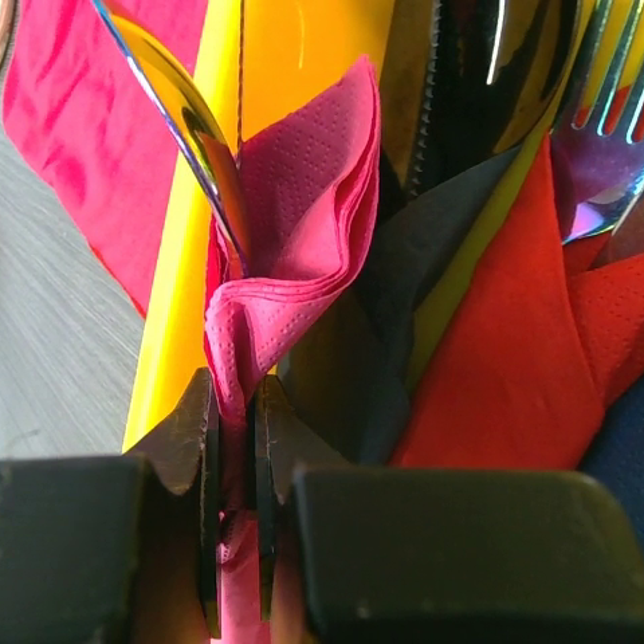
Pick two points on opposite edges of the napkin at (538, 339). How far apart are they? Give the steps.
True size ~ 4.3 cm
Opposite edges: (464, 299), (627, 388)
Size in the image = sqrt((627 - 464)**2 + (388 - 299)**2) = 186 px
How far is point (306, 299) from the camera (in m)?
0.11
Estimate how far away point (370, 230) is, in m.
0.11
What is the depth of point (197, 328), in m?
0.15
